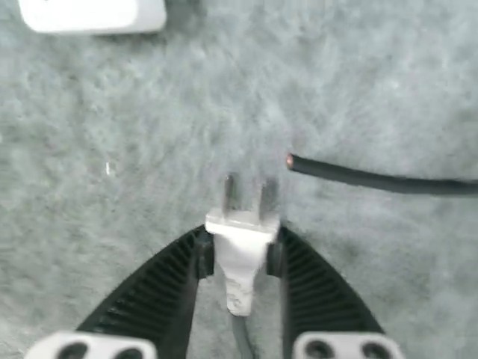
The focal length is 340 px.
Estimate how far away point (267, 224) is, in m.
0.12
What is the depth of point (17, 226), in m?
0.15
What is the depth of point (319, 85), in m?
0.11
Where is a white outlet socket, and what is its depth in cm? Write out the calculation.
Pixel: (89, 15)
Edges: (22, 17), (166, 17)
Apparent size = 166 - 22 = 144 px
Actual size ≈ 4.4 cm
Depth = focal length * actual size / apparent size = 340 * 4.4 / 144 = 10.4 cm
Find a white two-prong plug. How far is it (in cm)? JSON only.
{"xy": [240, 224], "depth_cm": 12.1}
